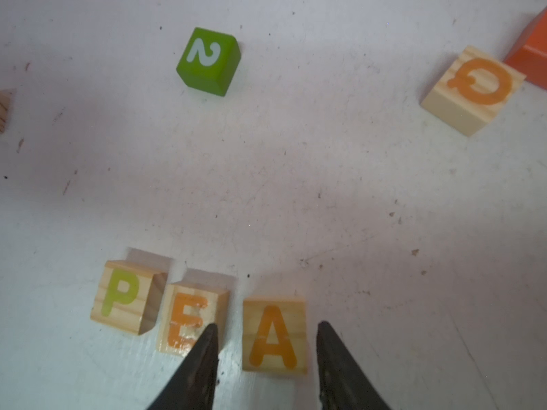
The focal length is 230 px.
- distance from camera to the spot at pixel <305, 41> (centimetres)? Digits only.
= 15.0
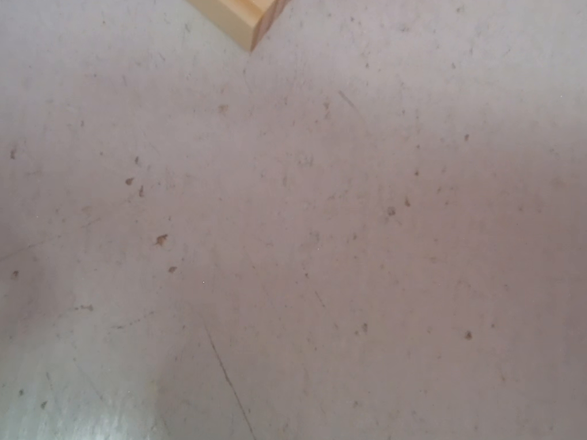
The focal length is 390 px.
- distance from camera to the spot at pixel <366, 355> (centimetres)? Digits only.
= 12.9
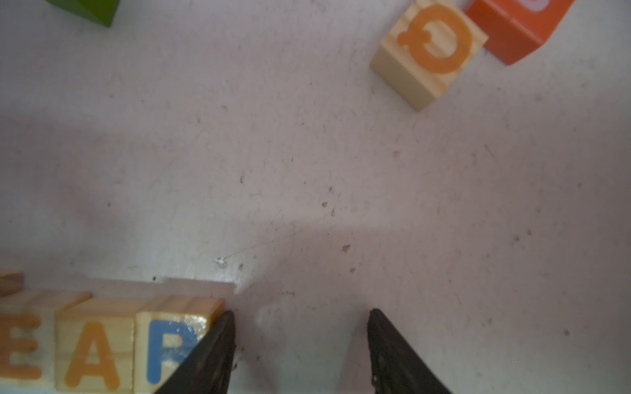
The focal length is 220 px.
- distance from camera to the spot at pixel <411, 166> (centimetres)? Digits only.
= 9.9
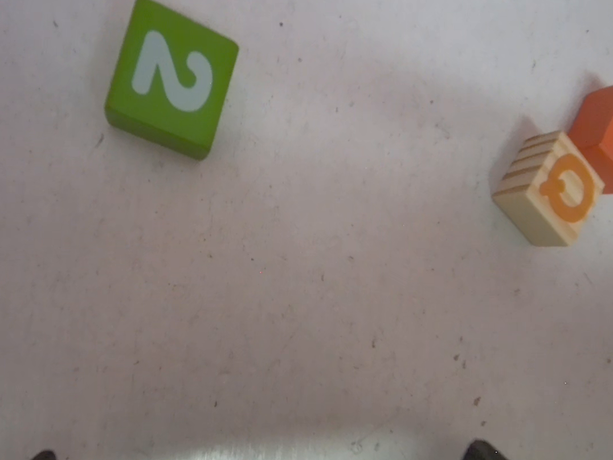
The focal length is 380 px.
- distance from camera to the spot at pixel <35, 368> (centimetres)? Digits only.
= 9.5
